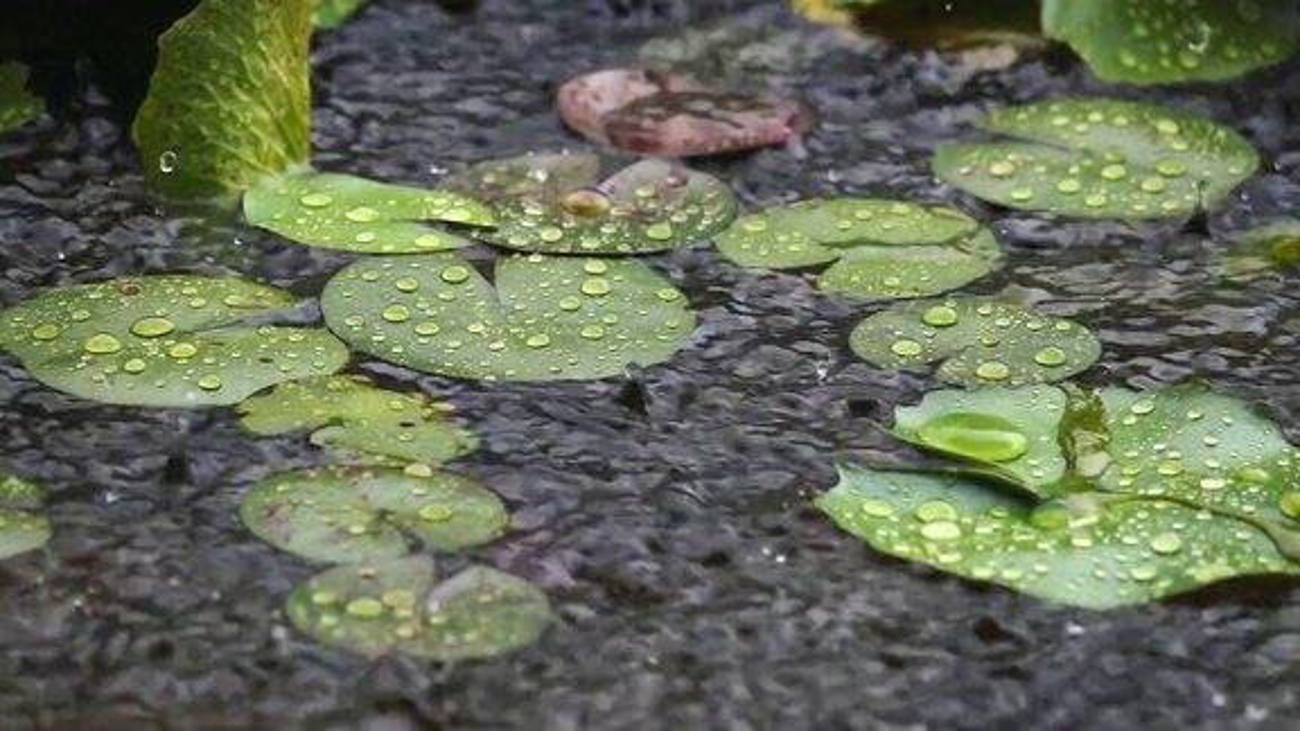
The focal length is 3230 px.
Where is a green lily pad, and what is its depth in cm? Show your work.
Location: (1048, 540)
Opposite edges: (818, 504), (1296, 571)
Apparent span = sqrt((1296 - 818)^2 + (571 - 504)^2) = 483 px
Actual span: about 14.0 cm
Depth = focal length * actual span / apparent span = 3230 * 14.0 / 483 = 93.6 cm
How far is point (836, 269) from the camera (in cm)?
110.2
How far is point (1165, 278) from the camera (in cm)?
110.4
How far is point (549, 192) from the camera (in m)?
1.16
